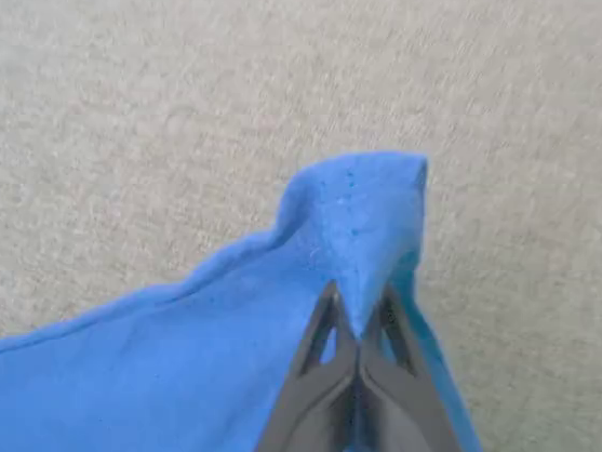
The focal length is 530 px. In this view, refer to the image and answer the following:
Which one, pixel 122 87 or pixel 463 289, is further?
pixel 122 87

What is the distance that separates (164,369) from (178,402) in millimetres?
11

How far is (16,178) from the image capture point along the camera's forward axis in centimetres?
21.1

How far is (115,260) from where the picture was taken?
0.616ft

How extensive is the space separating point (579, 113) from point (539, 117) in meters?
0.015

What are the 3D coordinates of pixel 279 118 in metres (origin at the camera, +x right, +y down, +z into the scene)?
(-0.008, -0.041, 0.203)

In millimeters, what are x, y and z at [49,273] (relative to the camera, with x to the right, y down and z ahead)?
(-85, 16, 190)

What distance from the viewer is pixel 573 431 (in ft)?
0.460

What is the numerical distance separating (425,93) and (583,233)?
77mm

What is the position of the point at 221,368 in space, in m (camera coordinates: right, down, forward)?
(-0.023, 0.041, 0.157)

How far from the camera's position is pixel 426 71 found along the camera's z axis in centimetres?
20.3

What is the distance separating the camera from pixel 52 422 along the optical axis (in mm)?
164

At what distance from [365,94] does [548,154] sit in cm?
7.1

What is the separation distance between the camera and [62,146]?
0.703ft

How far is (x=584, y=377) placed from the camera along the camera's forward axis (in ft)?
0.477

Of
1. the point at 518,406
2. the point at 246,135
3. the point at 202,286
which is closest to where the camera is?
the point at 518,406

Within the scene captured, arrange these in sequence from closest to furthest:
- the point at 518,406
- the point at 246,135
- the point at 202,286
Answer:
the point at 518,406 < the point at 202,286 < the point at 246,135

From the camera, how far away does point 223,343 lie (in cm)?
16.1

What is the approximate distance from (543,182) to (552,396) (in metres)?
0.070

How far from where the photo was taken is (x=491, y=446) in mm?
143

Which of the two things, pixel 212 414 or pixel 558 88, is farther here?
pixel 558 88

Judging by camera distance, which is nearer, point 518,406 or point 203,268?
point 518,406

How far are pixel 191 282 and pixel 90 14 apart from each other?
0.150 m
